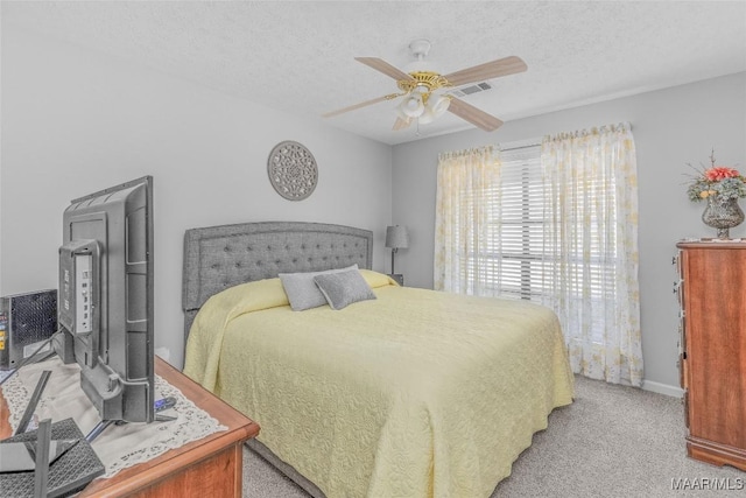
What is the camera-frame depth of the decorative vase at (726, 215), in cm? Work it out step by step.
Opposite edges: (701, 217), (745, 217)
True size parallel to the image plane ~ 29.8 cm
Size in pixels = 745 - 701 = 44 px
Focal length ~ 360 px
Distance from the camera = focal length * true size / size in pixels = 360 * 29.8 / 44 = 243.8 cm
